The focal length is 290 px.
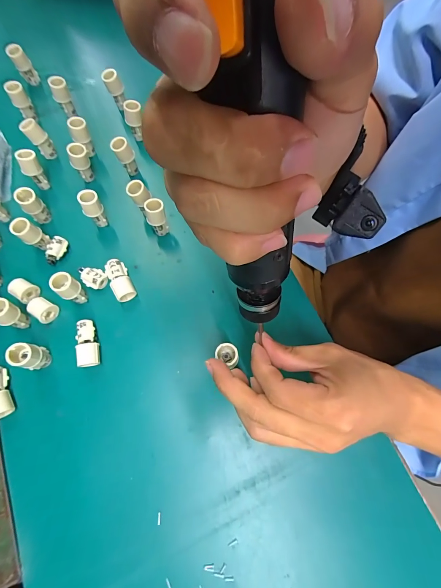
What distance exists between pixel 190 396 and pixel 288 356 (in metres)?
0.113

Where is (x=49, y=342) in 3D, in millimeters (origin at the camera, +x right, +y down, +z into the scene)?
(-166, 48, 283)

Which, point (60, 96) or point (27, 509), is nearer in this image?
point (27, 509)

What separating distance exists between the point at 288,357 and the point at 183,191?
0.143 m

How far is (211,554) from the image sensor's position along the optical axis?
21.8cm

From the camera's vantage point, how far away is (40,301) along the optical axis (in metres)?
0.281

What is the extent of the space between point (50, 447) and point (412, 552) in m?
0.316

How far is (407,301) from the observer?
0.281m

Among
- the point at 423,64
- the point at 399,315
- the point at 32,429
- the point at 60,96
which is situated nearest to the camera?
the point at 423,64

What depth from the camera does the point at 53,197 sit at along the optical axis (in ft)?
1.142

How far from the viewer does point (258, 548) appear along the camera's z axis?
219 mm

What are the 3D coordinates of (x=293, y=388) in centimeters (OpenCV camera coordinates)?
(4.5, 5.9, 17.5)

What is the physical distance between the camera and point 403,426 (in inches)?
7.68

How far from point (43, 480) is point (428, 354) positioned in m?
0.361

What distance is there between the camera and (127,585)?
21.1 cm

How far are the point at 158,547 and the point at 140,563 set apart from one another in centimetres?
1.6

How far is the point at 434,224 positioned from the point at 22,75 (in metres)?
0.521

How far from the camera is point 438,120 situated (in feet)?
0.712

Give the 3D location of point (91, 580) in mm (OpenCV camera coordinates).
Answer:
(-97, 215, 212)

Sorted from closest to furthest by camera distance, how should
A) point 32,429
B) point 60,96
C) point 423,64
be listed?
1. point 423,64
2. point 32,429
3. point 60,96

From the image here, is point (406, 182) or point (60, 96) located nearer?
point (406, 182)

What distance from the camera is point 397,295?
29.0 cm
